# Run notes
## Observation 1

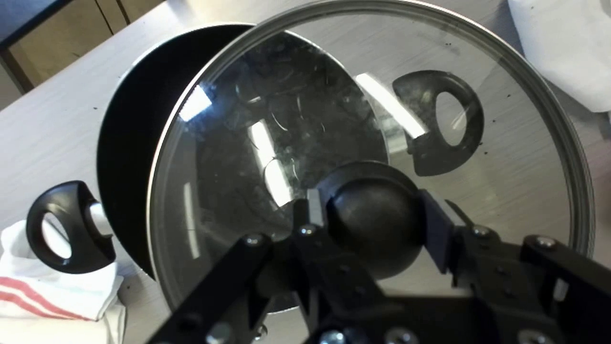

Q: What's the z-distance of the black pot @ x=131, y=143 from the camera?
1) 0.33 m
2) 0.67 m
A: 1)
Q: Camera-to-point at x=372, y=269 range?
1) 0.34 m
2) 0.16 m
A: 2)
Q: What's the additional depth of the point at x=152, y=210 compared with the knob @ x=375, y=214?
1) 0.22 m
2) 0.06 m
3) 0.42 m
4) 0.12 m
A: 2)
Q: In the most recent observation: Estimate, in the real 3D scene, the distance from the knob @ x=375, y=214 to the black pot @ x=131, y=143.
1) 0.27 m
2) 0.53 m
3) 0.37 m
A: 1)
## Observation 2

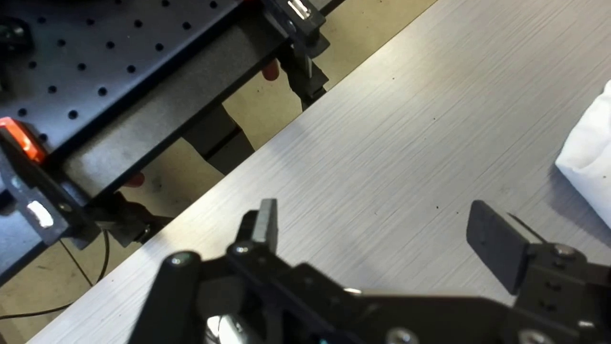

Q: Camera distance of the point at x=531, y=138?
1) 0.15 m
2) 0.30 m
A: 2)
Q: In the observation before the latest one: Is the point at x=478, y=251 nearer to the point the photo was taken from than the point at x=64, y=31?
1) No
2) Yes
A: 2)
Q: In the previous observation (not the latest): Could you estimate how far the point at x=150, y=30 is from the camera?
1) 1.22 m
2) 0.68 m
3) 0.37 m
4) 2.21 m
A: 3)
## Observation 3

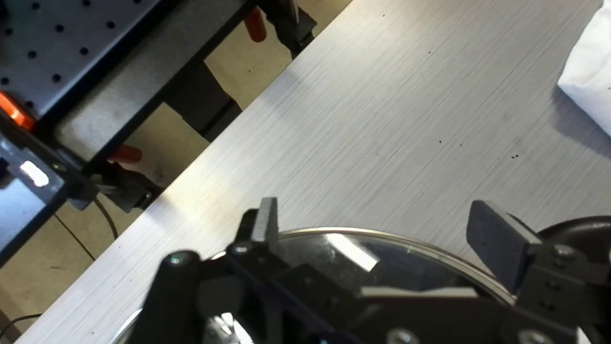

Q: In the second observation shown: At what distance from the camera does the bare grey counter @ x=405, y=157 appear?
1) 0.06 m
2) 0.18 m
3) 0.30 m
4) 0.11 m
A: 3)
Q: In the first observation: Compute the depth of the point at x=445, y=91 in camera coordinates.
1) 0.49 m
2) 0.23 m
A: 2)
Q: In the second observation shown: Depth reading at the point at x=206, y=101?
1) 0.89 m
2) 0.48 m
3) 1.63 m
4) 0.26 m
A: 4)
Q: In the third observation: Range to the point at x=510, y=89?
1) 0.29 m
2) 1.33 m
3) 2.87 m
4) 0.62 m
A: 1)
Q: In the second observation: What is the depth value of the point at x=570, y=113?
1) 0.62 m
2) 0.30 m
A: 2)
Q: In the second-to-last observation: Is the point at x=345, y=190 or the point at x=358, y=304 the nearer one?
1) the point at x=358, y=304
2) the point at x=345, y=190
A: 1)
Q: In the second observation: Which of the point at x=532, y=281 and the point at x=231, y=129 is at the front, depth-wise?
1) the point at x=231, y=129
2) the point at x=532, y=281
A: 2)
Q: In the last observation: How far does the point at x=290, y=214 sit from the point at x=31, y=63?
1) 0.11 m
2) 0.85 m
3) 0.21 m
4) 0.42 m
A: 3)
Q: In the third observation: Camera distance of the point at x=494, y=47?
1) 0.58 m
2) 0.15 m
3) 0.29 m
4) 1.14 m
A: 3)
